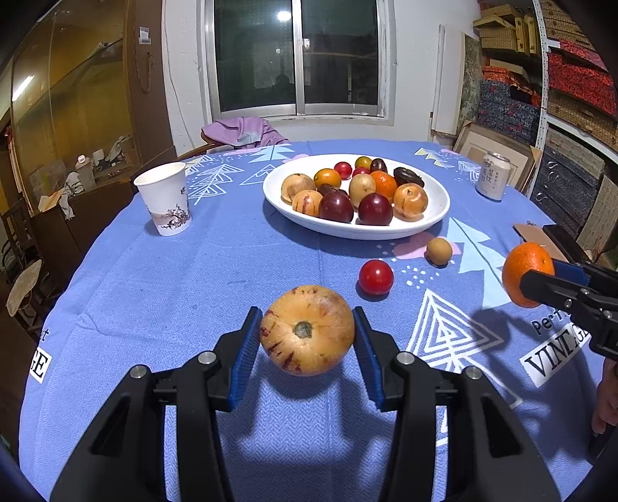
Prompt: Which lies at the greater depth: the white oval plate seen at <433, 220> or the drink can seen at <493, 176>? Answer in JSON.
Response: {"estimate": "drink can"}

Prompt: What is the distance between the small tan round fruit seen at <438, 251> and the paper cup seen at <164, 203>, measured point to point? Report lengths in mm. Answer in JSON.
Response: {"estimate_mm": 316}

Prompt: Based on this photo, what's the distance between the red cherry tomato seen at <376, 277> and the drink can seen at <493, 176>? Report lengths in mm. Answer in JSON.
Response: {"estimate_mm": 376}

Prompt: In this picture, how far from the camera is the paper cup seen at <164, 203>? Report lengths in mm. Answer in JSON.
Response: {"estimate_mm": 252}

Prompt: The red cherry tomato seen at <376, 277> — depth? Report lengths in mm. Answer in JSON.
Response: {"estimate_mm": 185}

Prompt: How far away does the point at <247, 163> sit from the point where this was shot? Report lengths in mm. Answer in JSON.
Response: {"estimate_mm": 487}

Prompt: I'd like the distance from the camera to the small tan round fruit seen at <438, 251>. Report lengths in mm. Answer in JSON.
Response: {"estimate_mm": 213}

